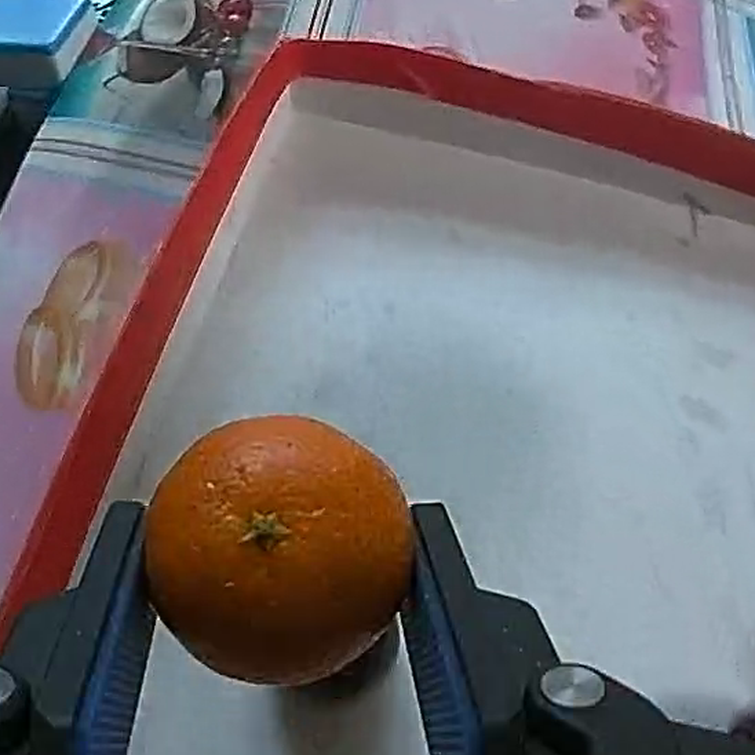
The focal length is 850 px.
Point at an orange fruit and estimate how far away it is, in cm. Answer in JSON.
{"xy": [274, 546], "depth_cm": 9.8}
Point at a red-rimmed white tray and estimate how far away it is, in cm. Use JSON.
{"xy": [588, 316], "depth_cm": 21.6}
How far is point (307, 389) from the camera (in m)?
0.211
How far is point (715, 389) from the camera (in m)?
0.201
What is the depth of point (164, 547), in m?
0.103
